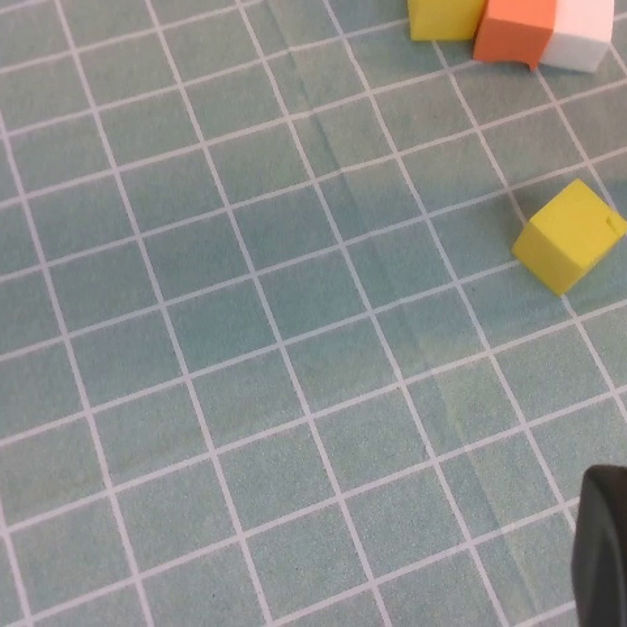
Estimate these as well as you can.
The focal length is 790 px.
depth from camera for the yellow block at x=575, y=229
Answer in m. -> 0.376 m
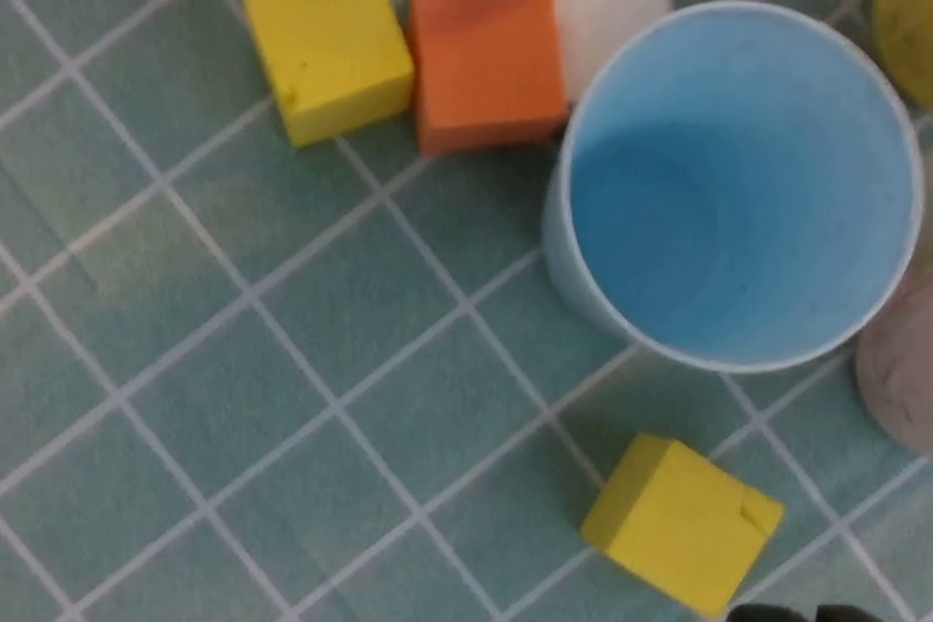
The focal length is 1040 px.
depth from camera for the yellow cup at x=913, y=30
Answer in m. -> 0.288 m
